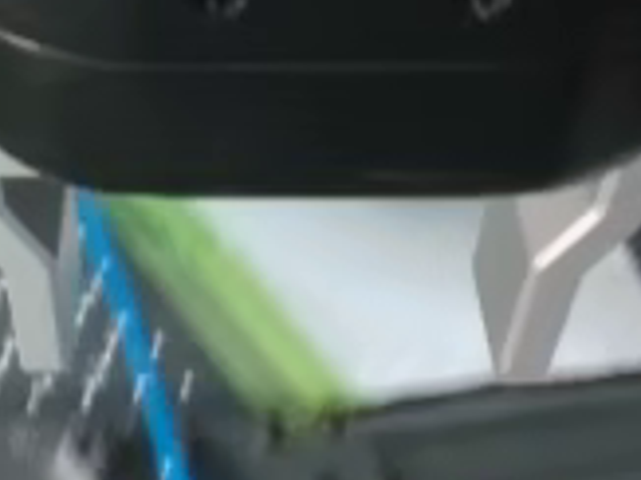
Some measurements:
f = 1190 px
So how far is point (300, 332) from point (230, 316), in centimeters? 3.2 centimetres
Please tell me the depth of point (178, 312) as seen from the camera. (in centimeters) 42.9 centimetres
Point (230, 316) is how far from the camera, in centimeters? 44.4 centimetres
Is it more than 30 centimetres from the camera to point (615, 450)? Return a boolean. true
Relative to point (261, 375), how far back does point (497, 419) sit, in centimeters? 7.1 centimetres
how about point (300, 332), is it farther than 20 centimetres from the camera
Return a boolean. true
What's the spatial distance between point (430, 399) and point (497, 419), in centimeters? 3.5 centimetres
